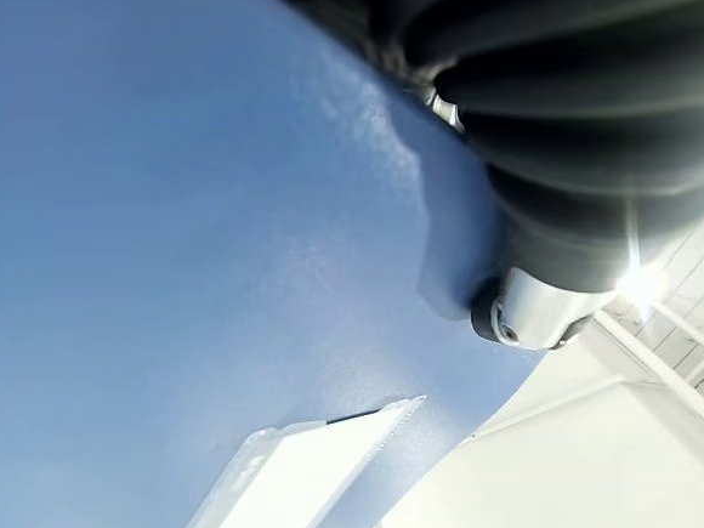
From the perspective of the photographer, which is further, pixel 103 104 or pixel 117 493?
pixel 117 493

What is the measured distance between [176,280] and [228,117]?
3.6cm

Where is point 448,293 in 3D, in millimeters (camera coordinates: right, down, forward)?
(28, 9, 109)

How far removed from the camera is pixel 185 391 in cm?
9.6

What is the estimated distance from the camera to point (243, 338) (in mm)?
92

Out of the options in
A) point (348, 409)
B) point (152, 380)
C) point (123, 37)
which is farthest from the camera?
point (348, 409)

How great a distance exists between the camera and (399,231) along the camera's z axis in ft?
0.294

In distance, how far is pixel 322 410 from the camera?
0.410ft

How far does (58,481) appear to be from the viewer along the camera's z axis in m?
0.095

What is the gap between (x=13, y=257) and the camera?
7.4 cm

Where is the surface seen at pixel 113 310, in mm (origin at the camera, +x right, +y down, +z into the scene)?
(-51, 10, 85)

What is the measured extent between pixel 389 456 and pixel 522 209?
14.2cm

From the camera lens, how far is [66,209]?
7.2 cm

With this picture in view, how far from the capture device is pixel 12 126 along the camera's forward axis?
6.3cm

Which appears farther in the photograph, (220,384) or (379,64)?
(220,384)

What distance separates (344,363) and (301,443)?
42 millimetres

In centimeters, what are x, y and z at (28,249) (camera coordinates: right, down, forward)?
(-5.9, -0.3, 7.4)

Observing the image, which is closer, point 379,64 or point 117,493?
point 379,64

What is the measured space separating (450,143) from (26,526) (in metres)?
0.138

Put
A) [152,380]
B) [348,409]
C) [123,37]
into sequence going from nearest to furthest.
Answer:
1. [123,37]
2. [152,380]
3. [348,409]

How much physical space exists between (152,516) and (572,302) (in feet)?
0.452

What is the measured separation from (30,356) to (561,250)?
0.117m

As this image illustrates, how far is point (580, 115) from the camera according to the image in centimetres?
6.0
